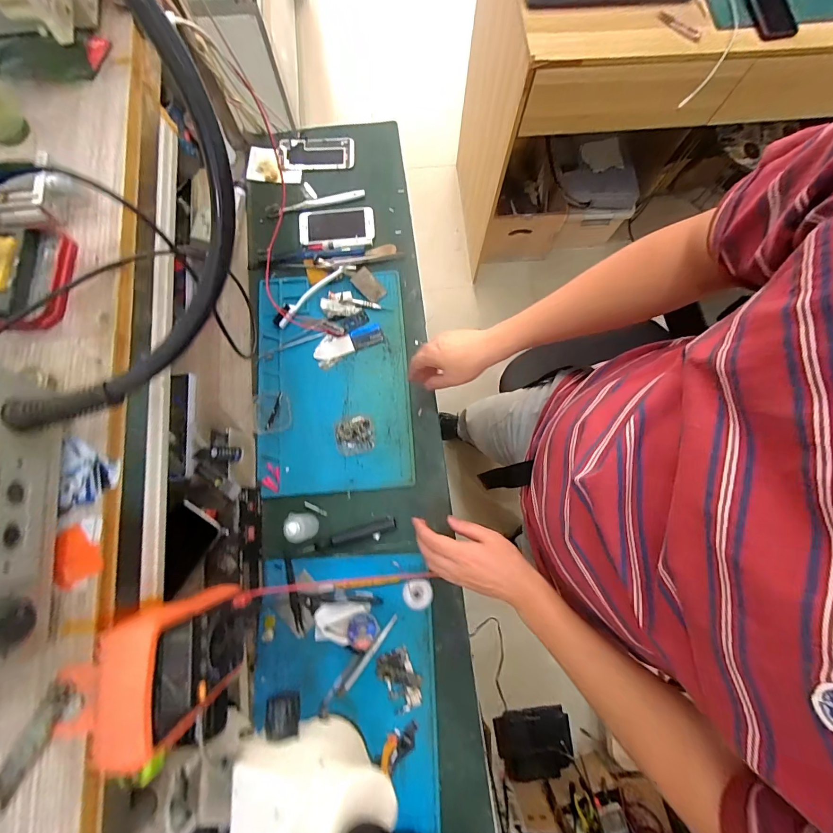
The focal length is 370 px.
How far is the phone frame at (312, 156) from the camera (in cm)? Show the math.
Edges: (280, 154), (354, 153)
True span ≈ 14.4 cm
Span in pixels = √((354 - 280)² + (154 - 153)²) = 74 px
Distance from the camera = focal length × true span / span in pixels = 370 × 14.4 / 74 = 72.0 cm
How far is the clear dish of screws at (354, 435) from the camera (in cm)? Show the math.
Edges: (334, 435), (375, 435)
True span ≈ 6.5 cm
Span in pixels = 375 - 334 = 41 px
Distance from the camera = focal length × true span / span in pixels = 370 × 6.5 / 41 = 58.7 cm
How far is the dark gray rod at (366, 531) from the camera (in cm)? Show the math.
Edges: (330, 544), (396, 522)
True span ≈ 10.7 cm
Span in pixels = √((396 - 330)² + (544 - 522)²) = 70 px
Distance from the camera = focal length × true span / span in pixels = 370 × 10.7 / 70 = 56.6 cm
